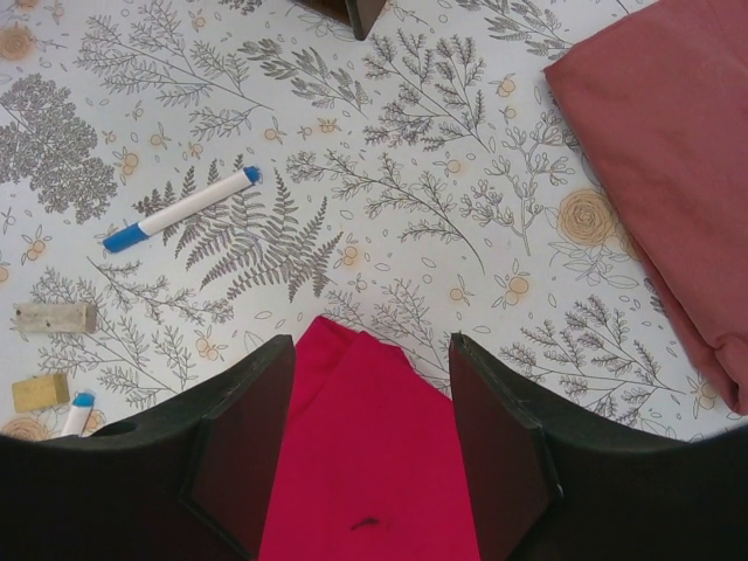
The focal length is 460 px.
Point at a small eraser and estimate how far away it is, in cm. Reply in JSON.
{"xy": [35, 318], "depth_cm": 32.6}
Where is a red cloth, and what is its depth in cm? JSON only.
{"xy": [369, 487], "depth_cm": 29.1}
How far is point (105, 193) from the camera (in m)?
0.342
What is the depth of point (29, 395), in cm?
32.1
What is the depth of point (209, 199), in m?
0.327
